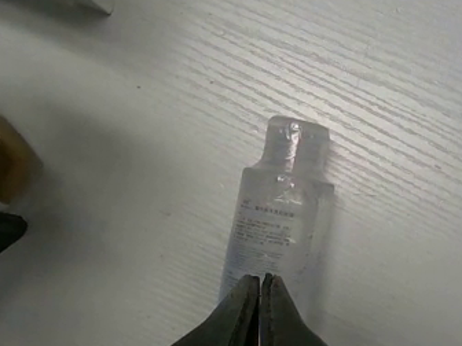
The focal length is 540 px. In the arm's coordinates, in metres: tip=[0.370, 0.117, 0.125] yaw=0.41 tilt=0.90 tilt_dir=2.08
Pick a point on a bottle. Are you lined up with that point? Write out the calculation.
Bottle: pixel (288, 194)
Spot straight below the gripper: (290, 271)
Gap right in the image: about -0.001 m
Gap up in the image: about 0.032 m
Image right, in the arm's axes = (cos(yaw), sin(yaw)) = (cos(0.41), sin(0.41)) = (0.917, 0.399)
Image up, in the arm's axes = (-sin(yaw), cos(yaw)) = (-0.399, 0.917)
Move = gap right * image right + gap up * image up = -0.001 * (0.917, 0.399) + 0.032 * (-0.399, 0.917) = (-0.014, 0.029) m
Goal = tip + move = (0.370, 0.117) + (-0.014, 0.029) = (0.356, 0.146) m
Length of the move = sqrt((-0.014)^2 + 0.029^2) = 0.032 m
Lined up (within 0.02 m)? 0.032 >= 0.02, so no
